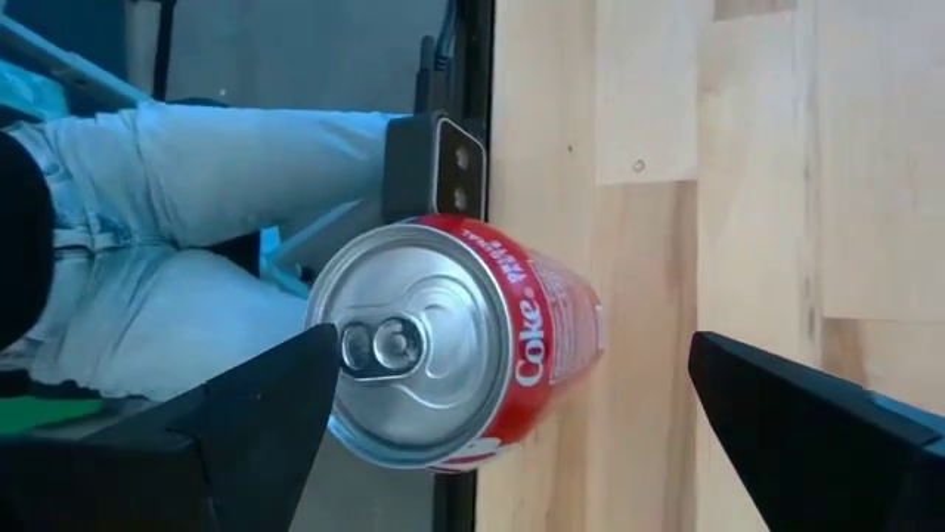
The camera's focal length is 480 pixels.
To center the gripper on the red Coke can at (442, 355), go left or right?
left
